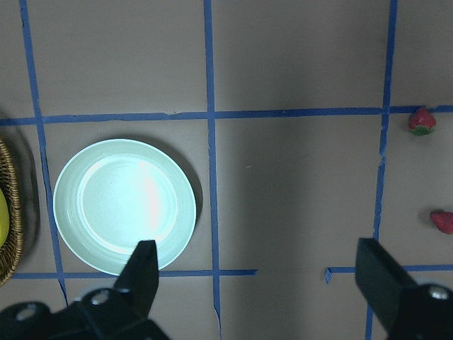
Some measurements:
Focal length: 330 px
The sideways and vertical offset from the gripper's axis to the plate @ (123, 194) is 6.8 inches to the left and 2.4 inches down.
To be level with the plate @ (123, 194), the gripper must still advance 11.9 inches.
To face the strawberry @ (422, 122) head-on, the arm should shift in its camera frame up.
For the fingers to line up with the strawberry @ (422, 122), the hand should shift 9.0 inches to the right.
